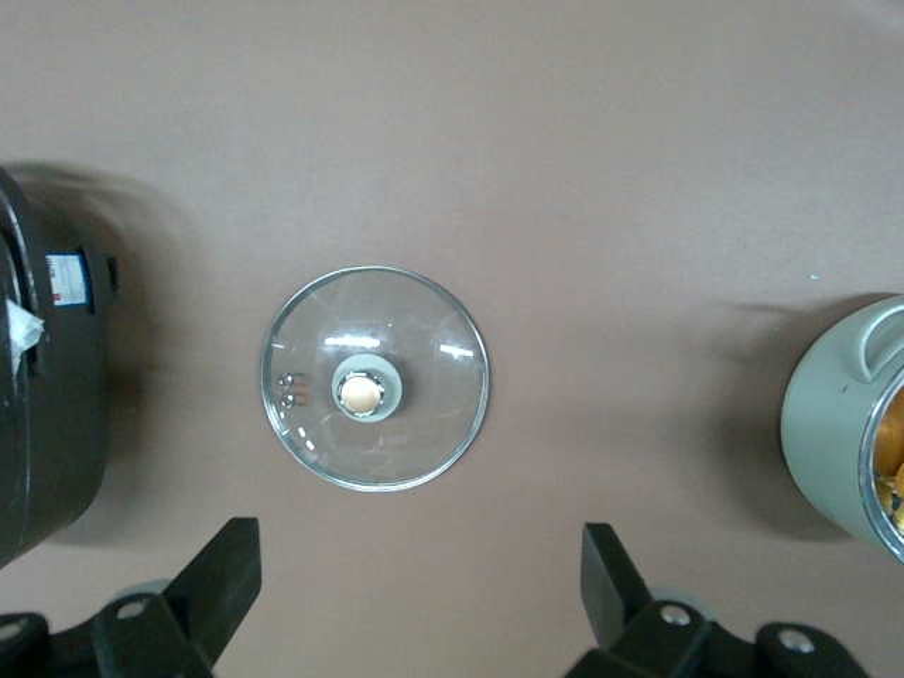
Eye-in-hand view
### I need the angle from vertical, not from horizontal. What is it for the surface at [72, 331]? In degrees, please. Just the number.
8

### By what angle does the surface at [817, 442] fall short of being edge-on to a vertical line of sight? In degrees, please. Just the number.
0

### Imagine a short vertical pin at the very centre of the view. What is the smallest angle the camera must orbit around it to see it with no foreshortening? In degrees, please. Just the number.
83

